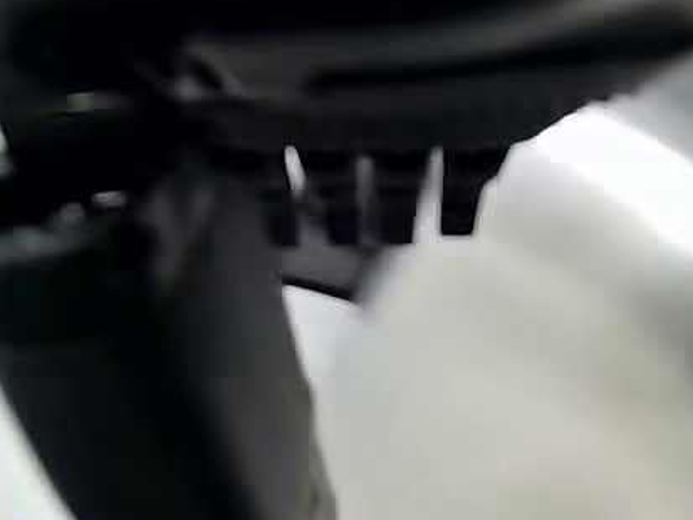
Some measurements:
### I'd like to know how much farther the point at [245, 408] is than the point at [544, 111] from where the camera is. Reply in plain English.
Looks like 0.030 meters.

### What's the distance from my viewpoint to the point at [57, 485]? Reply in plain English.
Looks like 0.084 meters.

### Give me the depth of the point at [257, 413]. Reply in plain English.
Roughly 0.100 meters from the viewpoint.

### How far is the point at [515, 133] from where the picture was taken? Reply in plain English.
It's 0.075 meters away.

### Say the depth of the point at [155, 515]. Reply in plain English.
It's roughly 0.090 meters from the lens.

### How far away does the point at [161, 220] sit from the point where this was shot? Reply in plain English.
I'd say 0.072 meters.

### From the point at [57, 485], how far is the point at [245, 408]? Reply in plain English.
That's roughly 0.031 meters.

